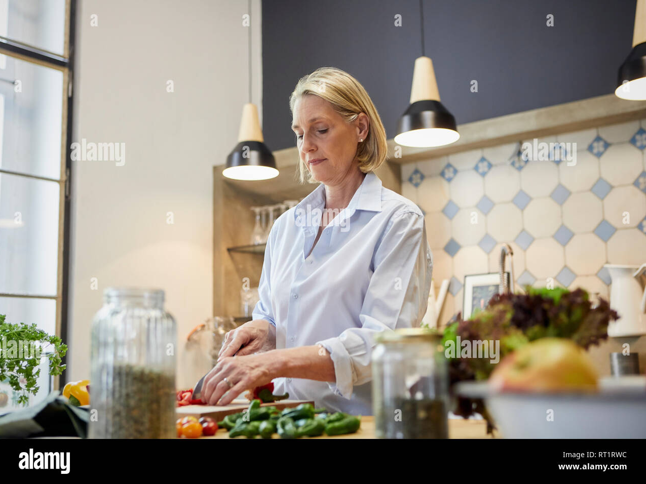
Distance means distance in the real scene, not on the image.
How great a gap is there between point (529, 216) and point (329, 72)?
170 centimetres

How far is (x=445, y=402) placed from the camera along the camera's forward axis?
0.67 metres

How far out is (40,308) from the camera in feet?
10.4

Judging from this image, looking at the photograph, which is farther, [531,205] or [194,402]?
[531,205]

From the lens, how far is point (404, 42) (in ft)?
12.0

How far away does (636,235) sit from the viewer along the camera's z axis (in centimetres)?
278

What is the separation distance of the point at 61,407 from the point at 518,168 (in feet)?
8.74

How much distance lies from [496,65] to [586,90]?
483 millimetres

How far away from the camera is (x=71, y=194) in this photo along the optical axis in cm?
329

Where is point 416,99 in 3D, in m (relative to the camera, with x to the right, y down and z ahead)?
(0.38, -0.57, 2.62)

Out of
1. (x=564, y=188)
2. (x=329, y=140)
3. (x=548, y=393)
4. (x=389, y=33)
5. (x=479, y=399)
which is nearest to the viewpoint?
(x=548, y=393)

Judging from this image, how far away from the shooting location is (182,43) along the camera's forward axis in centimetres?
395

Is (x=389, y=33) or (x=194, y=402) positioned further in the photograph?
(x=389, y=33)

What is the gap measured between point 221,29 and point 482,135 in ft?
6.60

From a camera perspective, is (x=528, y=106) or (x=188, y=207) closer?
(x=528, y=106)

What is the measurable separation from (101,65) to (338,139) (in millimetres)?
2302

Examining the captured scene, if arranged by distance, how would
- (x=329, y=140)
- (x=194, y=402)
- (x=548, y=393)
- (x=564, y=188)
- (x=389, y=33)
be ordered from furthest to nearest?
(x=389, y=33) → (x=564, y=188) → (x=329, y=140) → (x=194, y=402) → (x=548, y=393)

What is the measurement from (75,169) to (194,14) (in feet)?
4.48

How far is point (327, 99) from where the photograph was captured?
1.66m

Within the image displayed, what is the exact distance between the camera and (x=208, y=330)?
359 cm

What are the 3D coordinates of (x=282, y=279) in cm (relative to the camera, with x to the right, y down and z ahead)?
(-10, 10, 168)

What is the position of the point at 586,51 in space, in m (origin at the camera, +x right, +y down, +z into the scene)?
(1.22, -0.88, 3.00)

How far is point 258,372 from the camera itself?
3.78ft
